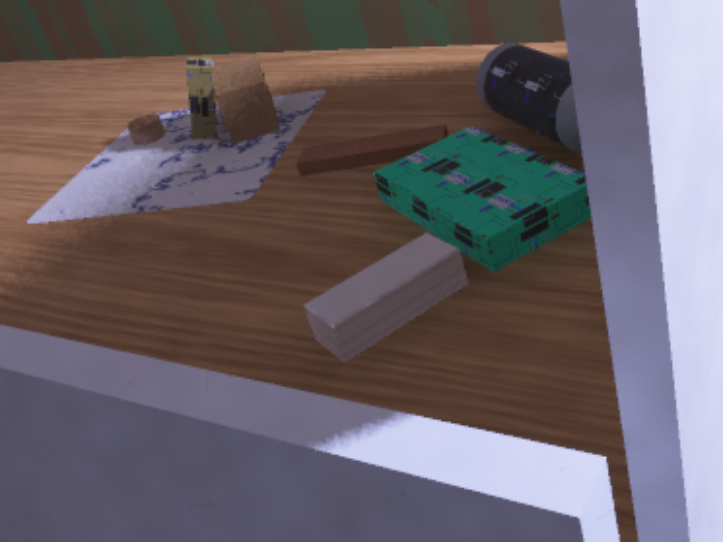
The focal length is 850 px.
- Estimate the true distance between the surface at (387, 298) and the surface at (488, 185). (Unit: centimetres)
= 14.8
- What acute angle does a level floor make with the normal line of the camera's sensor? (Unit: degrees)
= 31
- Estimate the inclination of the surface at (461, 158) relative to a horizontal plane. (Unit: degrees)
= 0
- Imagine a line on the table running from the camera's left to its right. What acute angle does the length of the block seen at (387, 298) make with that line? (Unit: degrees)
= 33
